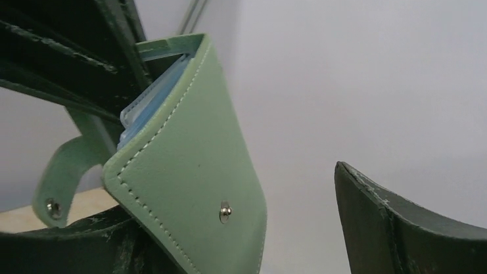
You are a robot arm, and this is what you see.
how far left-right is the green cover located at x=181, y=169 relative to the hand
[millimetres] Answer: left: 26
